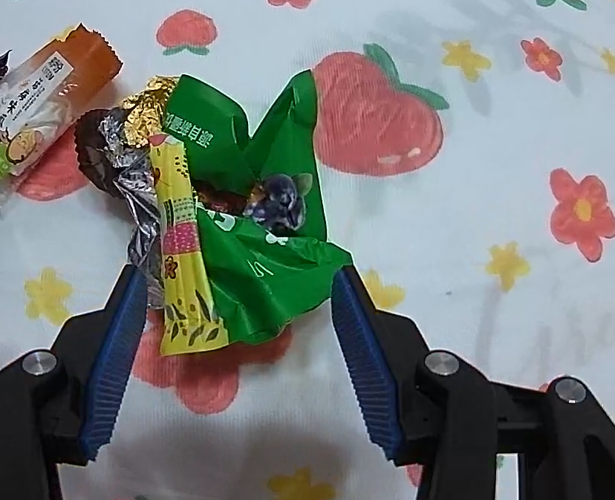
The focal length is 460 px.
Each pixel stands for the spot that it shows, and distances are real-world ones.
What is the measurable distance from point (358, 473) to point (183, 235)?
0.13 metres

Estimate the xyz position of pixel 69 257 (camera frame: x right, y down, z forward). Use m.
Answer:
(-0.105, 0.007, 0.186)

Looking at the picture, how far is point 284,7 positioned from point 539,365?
0.782 feet

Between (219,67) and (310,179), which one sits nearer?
(310,179)

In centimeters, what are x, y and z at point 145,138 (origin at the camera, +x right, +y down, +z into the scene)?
(-6.7, -4.5, 17.6)

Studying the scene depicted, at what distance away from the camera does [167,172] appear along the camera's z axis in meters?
0.14

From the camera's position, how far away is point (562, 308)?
0.21 meters

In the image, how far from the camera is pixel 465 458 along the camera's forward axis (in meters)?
0.07

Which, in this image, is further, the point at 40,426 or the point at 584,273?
the point at 584,273

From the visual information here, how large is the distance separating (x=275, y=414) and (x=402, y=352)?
104 millimetres

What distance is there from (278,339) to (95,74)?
0.14 m

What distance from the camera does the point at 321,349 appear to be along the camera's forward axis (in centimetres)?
19.1

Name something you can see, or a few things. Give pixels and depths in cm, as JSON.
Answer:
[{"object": "green bag", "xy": [268, 205], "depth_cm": 15.3}, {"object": "yellow-green sachet", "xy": [183, 257], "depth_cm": 12.9}]

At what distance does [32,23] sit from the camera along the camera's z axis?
0.710 feet

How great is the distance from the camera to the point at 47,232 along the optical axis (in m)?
0.19

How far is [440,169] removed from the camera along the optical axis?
0.726ft

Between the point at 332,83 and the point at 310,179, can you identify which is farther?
the point at 332,83

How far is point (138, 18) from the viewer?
225 mm
